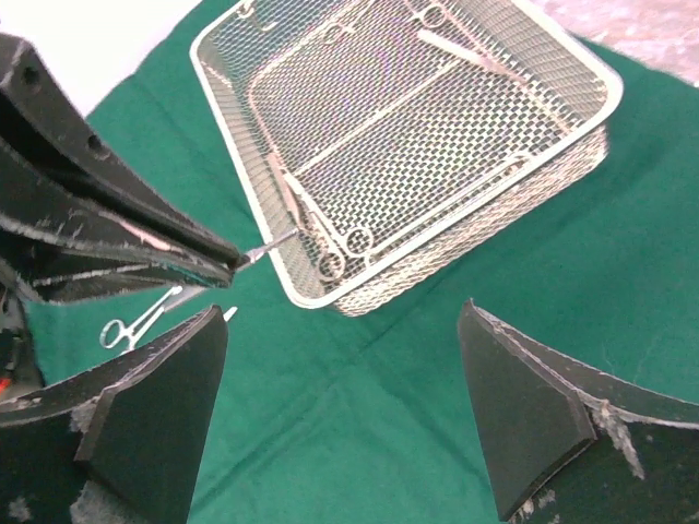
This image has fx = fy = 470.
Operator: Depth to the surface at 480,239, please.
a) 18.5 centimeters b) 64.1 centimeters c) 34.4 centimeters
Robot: c
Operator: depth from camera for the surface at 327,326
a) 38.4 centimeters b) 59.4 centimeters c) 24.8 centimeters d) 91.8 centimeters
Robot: a
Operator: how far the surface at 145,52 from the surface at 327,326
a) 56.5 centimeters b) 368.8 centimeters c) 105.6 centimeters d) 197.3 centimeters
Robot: a
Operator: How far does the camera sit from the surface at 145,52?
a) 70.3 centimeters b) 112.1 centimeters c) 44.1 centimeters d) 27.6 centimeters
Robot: a
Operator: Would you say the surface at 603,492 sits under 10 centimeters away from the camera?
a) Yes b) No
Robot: a
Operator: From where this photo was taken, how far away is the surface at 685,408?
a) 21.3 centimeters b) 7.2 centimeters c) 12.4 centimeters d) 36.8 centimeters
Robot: b
